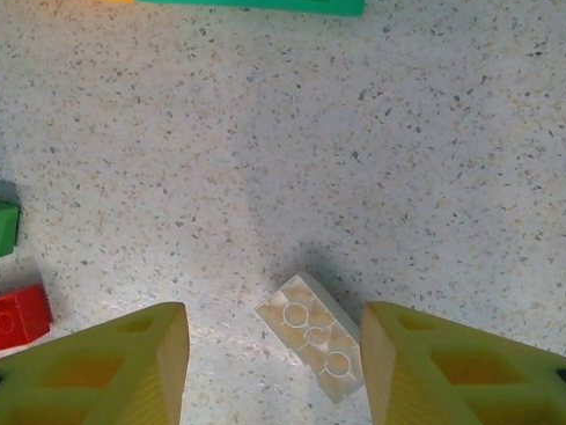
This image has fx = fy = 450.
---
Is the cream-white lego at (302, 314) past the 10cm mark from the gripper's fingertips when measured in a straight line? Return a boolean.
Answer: True
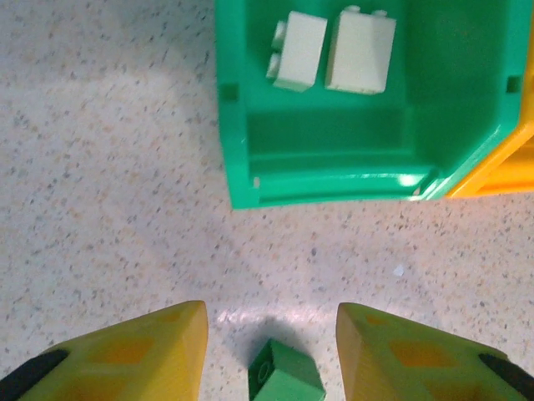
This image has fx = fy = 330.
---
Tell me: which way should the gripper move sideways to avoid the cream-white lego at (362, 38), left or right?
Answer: Left.
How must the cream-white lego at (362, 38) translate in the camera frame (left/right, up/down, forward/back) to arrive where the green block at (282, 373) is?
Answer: Left 4.3cm / down 19.6cm / forward 2.3cm.
